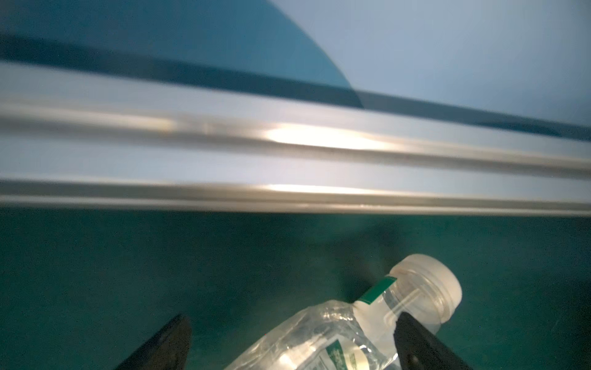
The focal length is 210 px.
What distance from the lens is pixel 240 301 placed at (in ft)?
0.45

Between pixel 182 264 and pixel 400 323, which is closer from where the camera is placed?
pixel 400 323

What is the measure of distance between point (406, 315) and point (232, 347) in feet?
0.34

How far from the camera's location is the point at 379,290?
0.14m

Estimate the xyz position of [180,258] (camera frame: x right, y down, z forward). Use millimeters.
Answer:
(-72, 35, 134)

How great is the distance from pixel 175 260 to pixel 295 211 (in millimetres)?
85

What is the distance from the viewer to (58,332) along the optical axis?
0.11 m

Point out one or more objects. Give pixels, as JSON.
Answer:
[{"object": "clear bottle", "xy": [351, 323]}, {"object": "metal back rail", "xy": [288, 160]}]

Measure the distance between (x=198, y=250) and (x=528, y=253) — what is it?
29.7 cm

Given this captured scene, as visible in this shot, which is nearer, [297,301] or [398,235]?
[297,301]

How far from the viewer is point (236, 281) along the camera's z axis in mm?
139

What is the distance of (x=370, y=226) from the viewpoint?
0.17 meters

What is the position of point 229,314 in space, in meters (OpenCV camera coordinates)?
(-0.040, 0.068, 0.133)

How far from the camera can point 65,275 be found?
0.12 meters

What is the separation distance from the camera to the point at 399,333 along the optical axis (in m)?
0.09

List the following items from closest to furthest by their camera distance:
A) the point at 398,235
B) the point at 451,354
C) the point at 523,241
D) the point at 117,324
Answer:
the point at 451,354 < the point at 117,324 < the point at 398,235 < the point at 523,241

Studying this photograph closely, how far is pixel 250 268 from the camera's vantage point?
14.2cm
